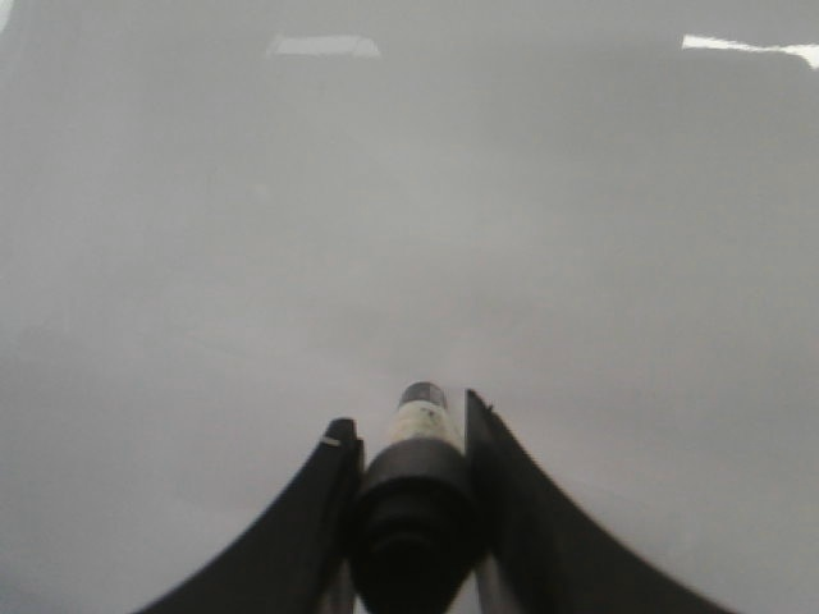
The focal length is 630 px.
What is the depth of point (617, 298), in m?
0.21
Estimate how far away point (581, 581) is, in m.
0.07
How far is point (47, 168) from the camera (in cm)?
27.0
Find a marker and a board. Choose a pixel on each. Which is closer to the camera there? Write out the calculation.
Marker: at (420, 480), depth ≈ 8.7 cm
Board: at (410, 230), depth ≈ 22.3 cm
Comparison: 8.7 < 22.3
Answer: marker
